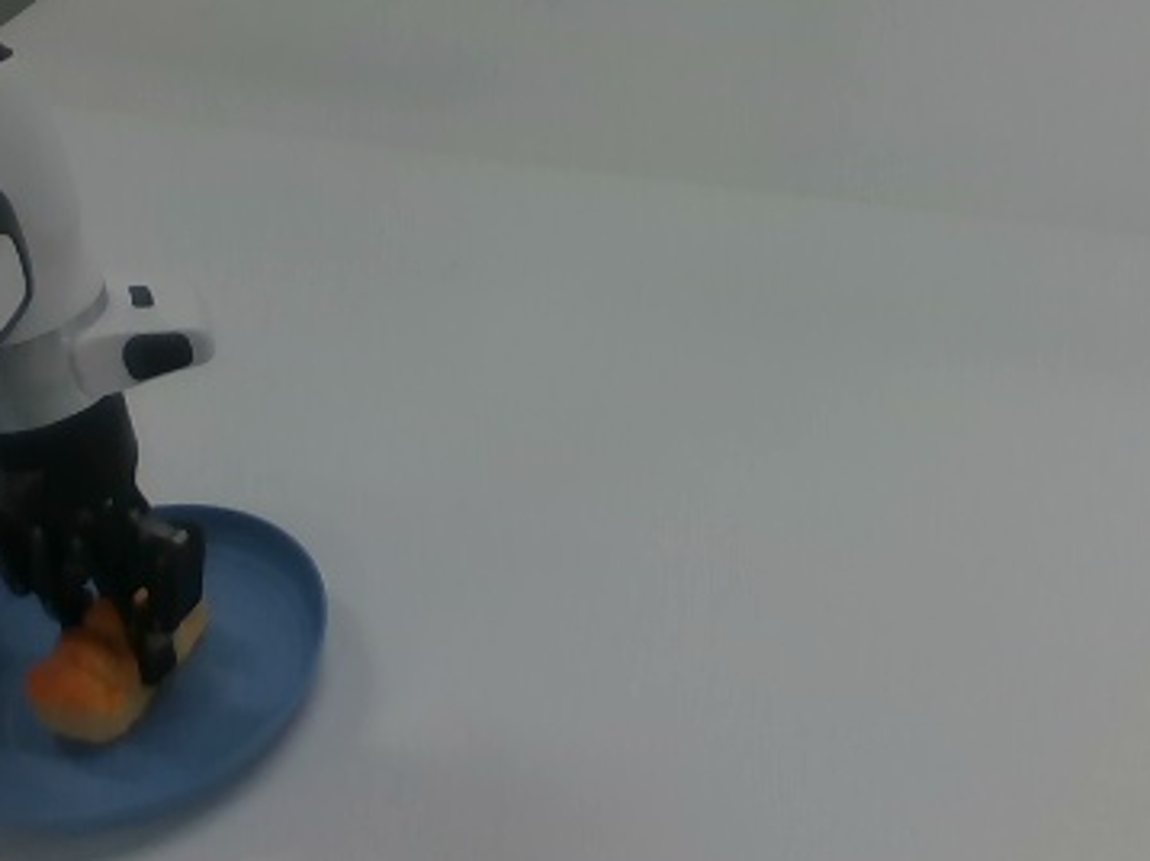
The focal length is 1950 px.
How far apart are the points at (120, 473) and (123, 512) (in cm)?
2.1
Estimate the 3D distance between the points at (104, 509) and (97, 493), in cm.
1.5
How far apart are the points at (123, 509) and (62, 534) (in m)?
0.046
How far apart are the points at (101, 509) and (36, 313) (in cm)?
12.2
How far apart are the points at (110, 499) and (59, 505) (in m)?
0.026
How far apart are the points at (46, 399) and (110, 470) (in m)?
0.061
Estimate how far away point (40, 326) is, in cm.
89.1
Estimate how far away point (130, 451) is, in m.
0.964
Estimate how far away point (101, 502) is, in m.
0.950
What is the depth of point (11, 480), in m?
0.935
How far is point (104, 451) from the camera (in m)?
0.944
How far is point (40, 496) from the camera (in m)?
0.937
